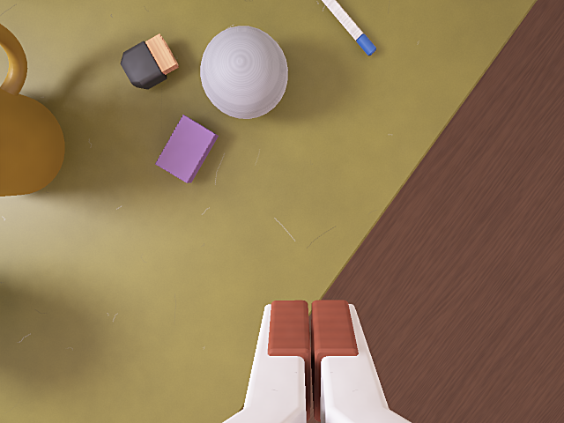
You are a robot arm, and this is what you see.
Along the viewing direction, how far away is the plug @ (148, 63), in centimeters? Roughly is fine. ~26 centimeters.
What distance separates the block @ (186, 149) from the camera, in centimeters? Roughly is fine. ~26 centimeters.
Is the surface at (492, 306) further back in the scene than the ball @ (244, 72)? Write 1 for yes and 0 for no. 1
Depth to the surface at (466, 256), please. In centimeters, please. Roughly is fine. ~103 centimeters.
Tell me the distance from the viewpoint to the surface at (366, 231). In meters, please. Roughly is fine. ~0.29 meters.
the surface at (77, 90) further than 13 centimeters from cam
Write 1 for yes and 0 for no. 1
